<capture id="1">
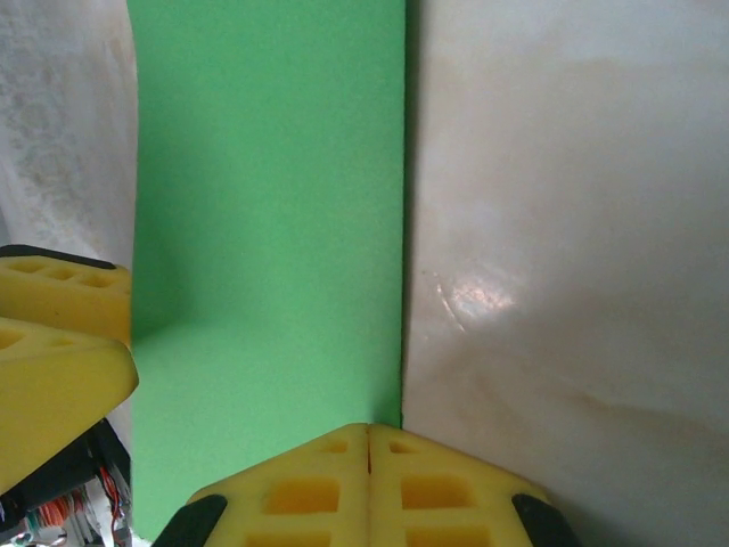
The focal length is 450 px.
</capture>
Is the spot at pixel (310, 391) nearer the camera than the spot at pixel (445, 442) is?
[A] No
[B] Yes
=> A
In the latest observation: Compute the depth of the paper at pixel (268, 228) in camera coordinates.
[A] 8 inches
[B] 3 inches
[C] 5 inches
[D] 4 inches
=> D
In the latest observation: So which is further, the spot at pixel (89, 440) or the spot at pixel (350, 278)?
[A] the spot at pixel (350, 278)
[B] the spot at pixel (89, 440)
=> B
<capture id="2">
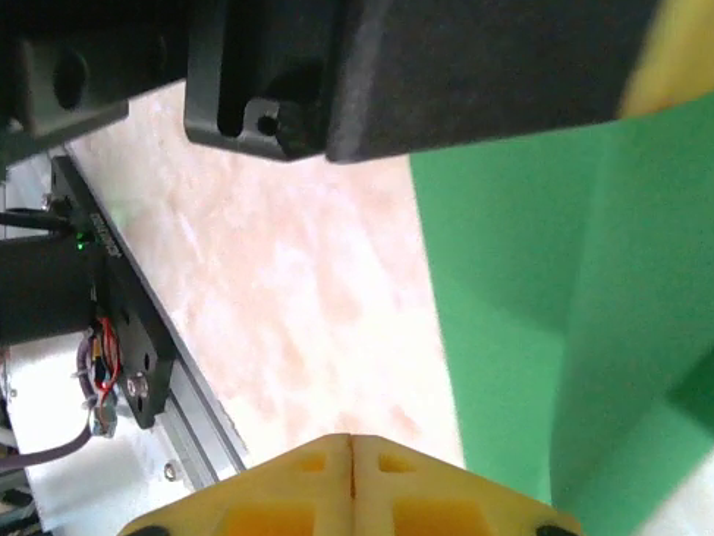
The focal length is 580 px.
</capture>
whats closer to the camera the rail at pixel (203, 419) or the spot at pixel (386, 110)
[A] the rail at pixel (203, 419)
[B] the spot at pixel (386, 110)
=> B
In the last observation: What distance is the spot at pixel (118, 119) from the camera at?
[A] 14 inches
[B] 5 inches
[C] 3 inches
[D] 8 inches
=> C
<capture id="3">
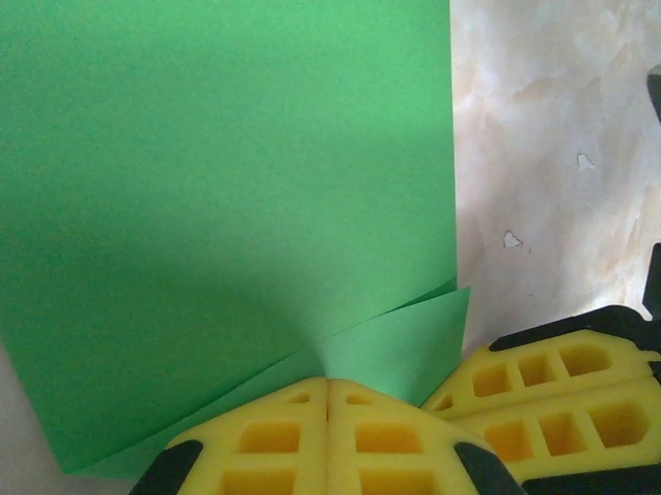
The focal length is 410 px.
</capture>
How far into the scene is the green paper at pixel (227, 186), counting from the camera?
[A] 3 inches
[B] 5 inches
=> A
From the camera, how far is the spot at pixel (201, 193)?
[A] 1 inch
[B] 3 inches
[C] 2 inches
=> B
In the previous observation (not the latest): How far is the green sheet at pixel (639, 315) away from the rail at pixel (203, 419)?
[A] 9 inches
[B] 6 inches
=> A
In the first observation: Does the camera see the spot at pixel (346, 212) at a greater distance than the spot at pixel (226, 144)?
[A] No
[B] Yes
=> A
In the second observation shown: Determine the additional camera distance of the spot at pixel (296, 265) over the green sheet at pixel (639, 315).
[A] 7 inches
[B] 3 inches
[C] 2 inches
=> B
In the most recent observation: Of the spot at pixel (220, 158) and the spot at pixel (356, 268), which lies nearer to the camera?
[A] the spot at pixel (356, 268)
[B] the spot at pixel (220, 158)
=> B
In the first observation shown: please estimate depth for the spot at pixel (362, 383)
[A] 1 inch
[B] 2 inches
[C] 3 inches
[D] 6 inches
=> C
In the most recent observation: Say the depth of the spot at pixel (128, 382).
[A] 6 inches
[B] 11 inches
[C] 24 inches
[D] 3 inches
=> D
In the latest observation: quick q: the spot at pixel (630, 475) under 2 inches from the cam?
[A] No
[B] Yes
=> A
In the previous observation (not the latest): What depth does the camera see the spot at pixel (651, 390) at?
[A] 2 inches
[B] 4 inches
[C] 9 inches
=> B
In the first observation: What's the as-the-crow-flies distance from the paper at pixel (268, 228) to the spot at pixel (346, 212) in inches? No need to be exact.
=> 1 inch
